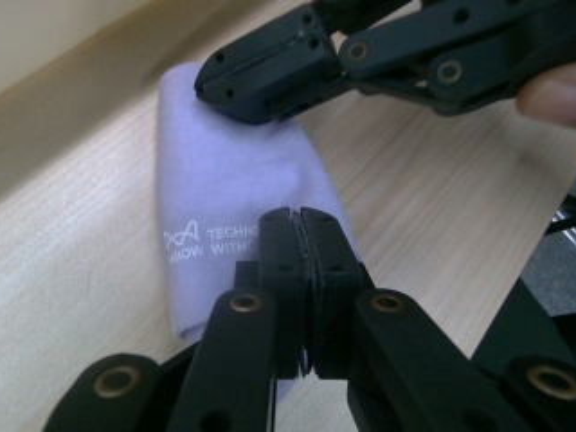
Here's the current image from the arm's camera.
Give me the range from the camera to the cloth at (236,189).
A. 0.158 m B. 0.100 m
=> B
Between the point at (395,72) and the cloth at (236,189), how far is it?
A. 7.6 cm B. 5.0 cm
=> B
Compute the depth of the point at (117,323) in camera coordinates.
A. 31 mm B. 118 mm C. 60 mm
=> B
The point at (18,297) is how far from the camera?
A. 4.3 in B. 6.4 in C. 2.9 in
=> A
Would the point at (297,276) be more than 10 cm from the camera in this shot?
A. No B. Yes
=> A
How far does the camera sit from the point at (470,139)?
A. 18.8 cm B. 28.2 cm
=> A
